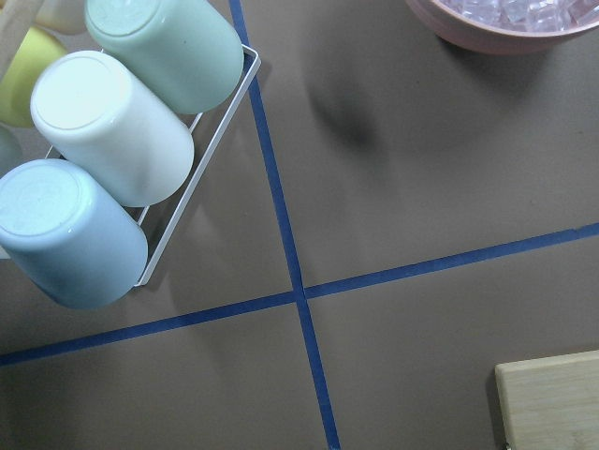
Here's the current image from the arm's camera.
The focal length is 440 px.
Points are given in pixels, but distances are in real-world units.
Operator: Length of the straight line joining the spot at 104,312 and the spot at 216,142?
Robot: 17.8 cm
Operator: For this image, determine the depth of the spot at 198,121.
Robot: Maybe 38.3 cm.
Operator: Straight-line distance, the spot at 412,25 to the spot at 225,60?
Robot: 18.6 cm or so.
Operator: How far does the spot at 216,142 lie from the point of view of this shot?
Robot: Maybe 38.0 cm.
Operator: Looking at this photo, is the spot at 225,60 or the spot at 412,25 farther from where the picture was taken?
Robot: The spot at 412,25 is more distant.
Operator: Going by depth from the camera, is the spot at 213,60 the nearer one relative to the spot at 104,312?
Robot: yes
